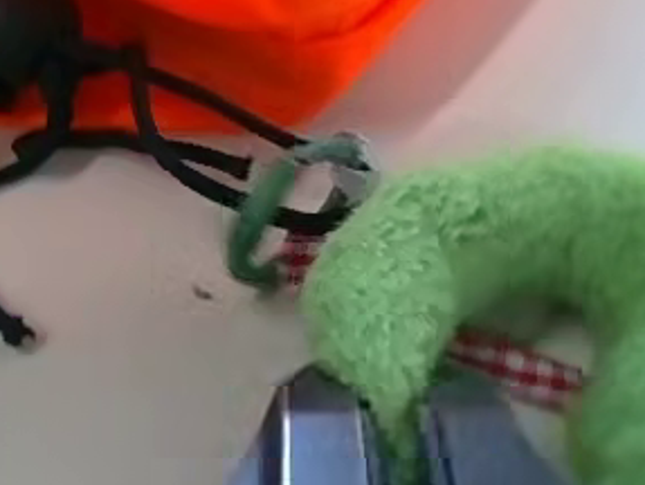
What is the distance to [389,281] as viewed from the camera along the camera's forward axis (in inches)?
3.60

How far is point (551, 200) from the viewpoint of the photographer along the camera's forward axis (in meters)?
0.102

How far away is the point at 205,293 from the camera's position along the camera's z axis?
12.1cm

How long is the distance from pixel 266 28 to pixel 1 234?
0.047 meters

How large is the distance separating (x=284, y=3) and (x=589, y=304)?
56 mm

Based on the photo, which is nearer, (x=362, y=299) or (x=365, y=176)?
(x=362, y=299)

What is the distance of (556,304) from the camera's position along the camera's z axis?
0.357 ft

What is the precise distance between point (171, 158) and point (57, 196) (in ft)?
0.059

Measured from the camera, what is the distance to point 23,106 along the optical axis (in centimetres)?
13.3

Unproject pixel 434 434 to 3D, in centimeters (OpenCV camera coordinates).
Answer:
(1.0, 1.7, 7.5)

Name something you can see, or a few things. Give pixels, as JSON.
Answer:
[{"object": "fuzzy green ring", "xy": [587, 308]}, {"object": "black cord", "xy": [55, 142]}]

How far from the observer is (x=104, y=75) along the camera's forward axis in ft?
0.427

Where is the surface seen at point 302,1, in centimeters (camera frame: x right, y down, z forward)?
(-0.3, -3.2, 12.4)

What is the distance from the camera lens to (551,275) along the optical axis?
10.5 cm

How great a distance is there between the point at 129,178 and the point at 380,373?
0.063m

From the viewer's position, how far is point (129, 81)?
0.424 ft

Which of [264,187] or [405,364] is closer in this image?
[405,364]
